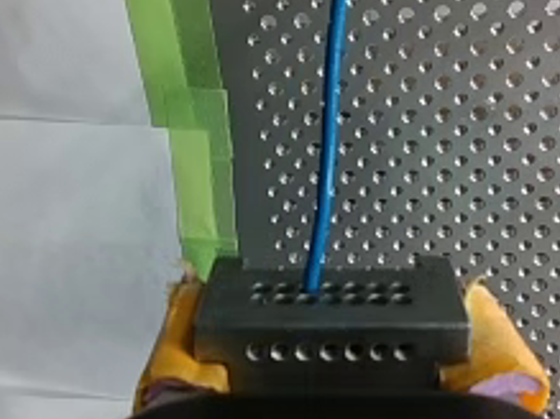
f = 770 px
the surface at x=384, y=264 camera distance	513 mm
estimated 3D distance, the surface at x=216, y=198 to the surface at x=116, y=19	128 mm
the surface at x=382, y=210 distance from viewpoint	492 mm
